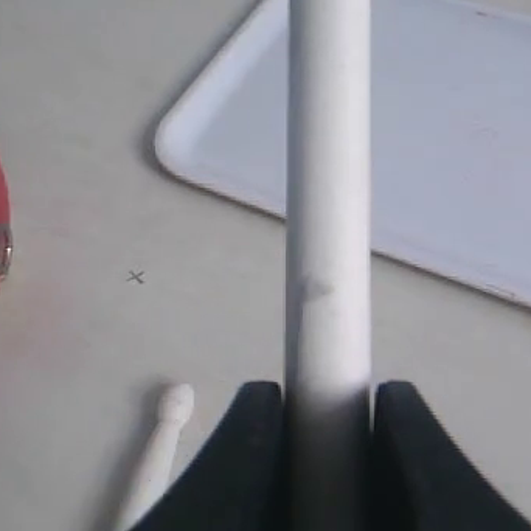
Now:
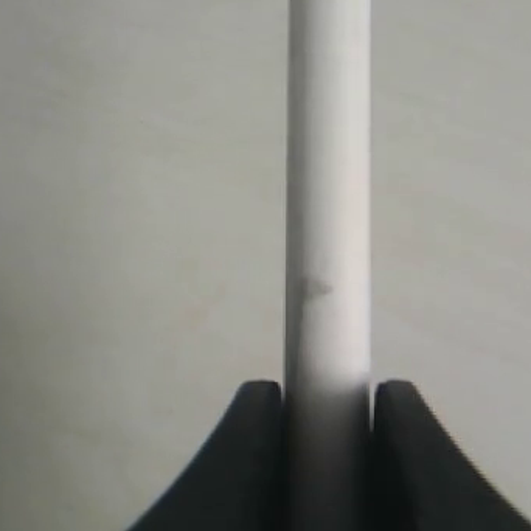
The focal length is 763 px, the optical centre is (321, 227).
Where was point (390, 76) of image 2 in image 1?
[497, 472]
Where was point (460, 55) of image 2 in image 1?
out of view
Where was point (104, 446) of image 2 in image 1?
out of view
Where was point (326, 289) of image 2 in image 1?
moved
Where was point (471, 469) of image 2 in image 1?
on the gripper
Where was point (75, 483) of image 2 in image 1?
out of view
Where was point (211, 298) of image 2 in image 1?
out of view
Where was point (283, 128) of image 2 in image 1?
hidden
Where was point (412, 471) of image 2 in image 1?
on the gripper
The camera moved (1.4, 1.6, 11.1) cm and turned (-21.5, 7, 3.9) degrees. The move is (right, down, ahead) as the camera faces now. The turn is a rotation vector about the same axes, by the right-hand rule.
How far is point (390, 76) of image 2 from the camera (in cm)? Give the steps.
Match in image 1: (497, 472)
Lens distortion: small
Without the rotation = (497, 472) rotated by (21.5, -7, -3.9) degrees = (400, 167)
Parallax in y = 167 − 76 = 91 px
Pixels from centre = 167 − 227 = -60 px
Depth = (focal length × move down − pixels from centre × move ahead) / parallax = (763 × 1.6 − (-60) × 11.1) / 91 = (1220.8 − (-666)) / 91 = 1886.8 / 91 = 20.7 cm
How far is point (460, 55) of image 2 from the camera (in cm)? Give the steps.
Match in image 1: out of view, so can't triangulate
Depth ≈ 21.7 cm
